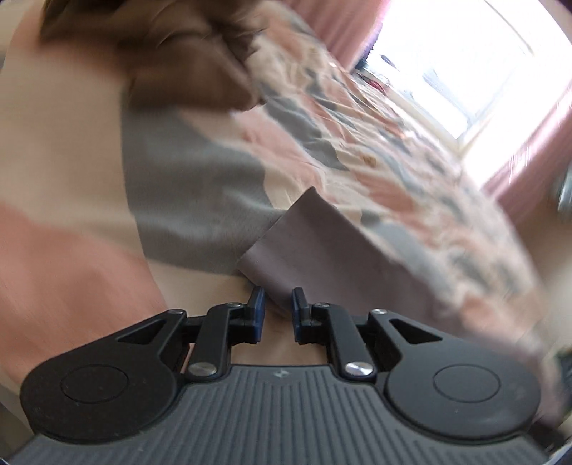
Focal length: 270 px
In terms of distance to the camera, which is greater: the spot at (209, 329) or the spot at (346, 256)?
The spot at (346, 256)
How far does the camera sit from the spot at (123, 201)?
15.8 centimeters
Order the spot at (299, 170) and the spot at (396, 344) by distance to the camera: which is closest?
The spot at (396, 344)
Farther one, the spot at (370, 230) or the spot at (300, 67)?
The spot at (300, 67)
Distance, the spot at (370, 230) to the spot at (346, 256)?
10.0 centimeters
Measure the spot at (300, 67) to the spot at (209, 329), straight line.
63.2 centimeters
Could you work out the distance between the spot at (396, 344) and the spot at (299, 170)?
24.7 centimeters
